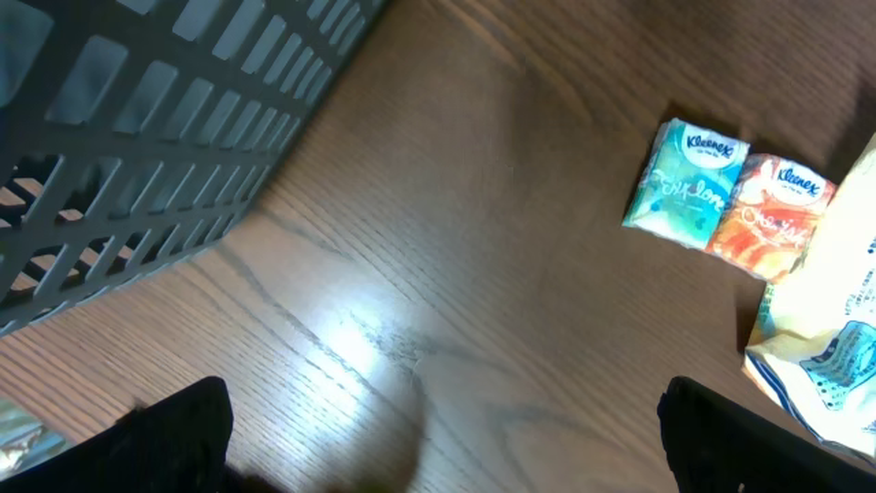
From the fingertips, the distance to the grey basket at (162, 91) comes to 0.141 m.
